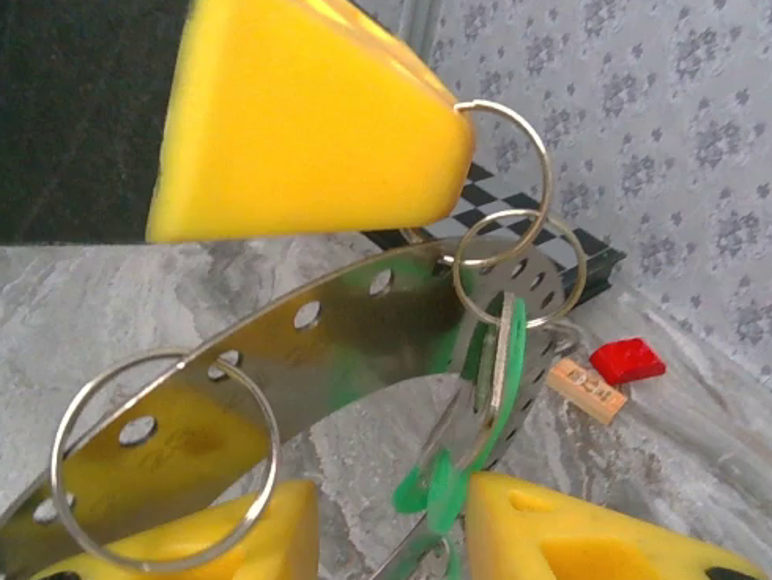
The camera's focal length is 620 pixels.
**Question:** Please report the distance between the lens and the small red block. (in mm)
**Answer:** 527

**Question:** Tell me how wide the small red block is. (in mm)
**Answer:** 38

